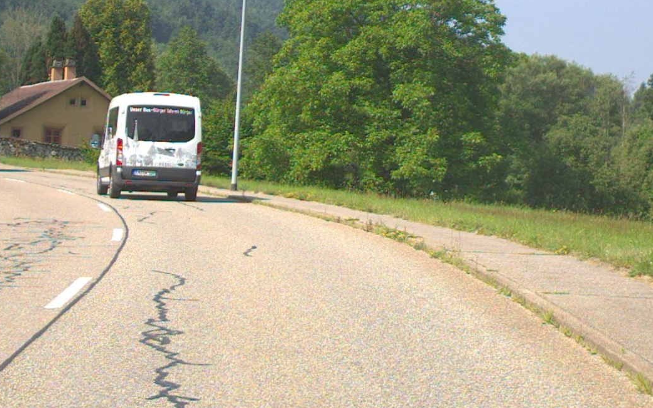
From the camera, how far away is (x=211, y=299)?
1851cm

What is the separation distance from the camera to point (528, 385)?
1253 cm

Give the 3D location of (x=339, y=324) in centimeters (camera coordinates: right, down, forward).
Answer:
(9, 90, 1613)

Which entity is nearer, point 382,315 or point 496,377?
point 496,377

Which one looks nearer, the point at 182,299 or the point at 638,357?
the point at 638,357

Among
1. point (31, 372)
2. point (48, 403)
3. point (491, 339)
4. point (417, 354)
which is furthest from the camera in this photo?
point (491, 339)

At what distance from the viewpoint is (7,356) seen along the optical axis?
13.6m

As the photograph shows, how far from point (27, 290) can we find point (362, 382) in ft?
23.5

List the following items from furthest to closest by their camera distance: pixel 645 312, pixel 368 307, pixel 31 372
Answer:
1. pixel 368 307
2. pixel 645 312
3. pixel 31 372

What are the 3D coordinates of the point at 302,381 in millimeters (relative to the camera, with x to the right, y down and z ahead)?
(-139, 1022, 12500)

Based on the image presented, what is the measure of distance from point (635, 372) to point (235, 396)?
2574 millimetres

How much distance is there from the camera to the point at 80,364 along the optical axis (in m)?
13.2

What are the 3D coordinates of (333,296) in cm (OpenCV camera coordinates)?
(6, 81, 1893)

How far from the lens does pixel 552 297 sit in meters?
18.0

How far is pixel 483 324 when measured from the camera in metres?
16.3

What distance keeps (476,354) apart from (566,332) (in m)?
1.62

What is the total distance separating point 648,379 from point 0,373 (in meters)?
3.80

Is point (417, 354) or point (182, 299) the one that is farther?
point (182, 299)

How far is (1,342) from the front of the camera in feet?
47.4

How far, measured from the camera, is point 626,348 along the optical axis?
45.4 feet

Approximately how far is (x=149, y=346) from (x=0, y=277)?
22.2 ft

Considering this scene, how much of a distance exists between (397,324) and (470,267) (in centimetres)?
707

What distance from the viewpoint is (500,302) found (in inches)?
728
